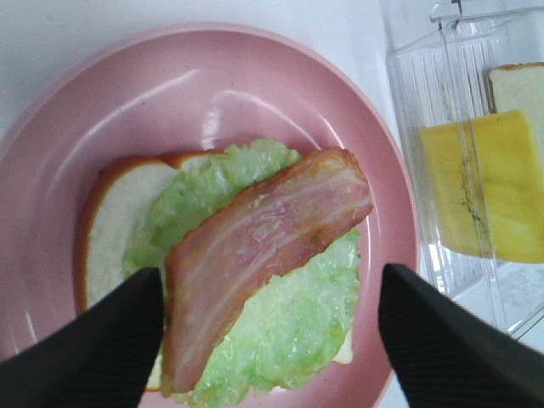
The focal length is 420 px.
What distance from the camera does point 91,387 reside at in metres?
0.076

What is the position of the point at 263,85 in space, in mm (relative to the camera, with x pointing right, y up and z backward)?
(-3, 49, -206)

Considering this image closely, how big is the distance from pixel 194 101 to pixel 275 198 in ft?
0.191

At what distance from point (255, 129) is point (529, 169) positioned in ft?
0.445

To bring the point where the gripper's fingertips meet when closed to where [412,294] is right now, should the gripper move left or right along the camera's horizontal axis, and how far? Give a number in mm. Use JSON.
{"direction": "right", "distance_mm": 33}

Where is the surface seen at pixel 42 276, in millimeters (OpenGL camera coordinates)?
(-86, -34, -160)

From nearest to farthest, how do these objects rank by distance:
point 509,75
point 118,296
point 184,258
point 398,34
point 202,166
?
point 118,296, point 184,258, point 202,166, point 398,34, point 509,75

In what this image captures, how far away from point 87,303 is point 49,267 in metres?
0.022

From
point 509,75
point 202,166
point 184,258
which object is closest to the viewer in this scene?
point 184,258

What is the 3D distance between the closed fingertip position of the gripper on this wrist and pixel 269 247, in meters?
0.059

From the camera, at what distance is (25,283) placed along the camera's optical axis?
0.155 m

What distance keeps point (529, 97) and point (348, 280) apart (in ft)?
0.638

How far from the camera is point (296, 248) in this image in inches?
7.44

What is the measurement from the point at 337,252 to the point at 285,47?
0.332 ft

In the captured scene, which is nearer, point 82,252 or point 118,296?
point 118,296

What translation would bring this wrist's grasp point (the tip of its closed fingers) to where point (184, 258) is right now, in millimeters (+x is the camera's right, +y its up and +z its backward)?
(-30, 6, -27)

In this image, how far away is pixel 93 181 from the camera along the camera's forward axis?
0.557 feet

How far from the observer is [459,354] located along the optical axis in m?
0.078

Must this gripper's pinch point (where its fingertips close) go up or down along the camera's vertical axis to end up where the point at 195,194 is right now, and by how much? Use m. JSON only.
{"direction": "up", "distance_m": 0.028}

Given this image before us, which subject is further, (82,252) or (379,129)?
(379,129)

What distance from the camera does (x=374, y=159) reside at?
228 millimetres

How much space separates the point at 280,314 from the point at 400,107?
0.507 feet

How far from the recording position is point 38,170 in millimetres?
154

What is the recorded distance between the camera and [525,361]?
0.235 feet

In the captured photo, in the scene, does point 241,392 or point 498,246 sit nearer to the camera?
point 241,392

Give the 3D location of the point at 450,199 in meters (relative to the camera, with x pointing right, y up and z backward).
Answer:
(0.108, -0.008, -0.254)

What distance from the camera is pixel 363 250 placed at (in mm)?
240
